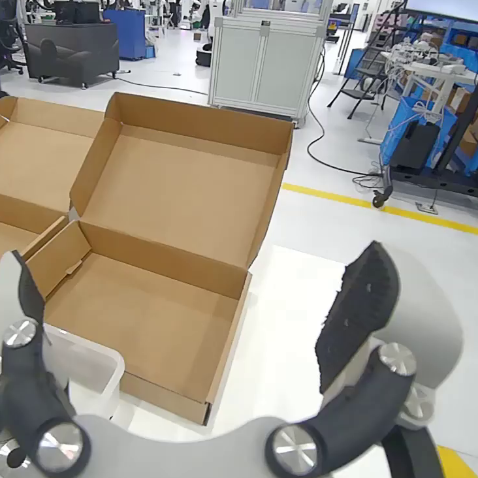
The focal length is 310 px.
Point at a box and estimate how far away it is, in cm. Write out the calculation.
Pixel: (174, 191)
Endpoints: (76, 222), (249, 274)
Size in pixels = √((249 − 76)² + (274 − 222)²) = 181 px
Actual size ≈ 30.7 cm
Depth = focal length × actual size ÷ size in pixels = 310 × 30.7 ÷ 181 = 52.6 cm
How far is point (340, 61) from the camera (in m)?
3.955
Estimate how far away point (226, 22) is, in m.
2.088
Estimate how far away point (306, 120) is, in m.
2.628
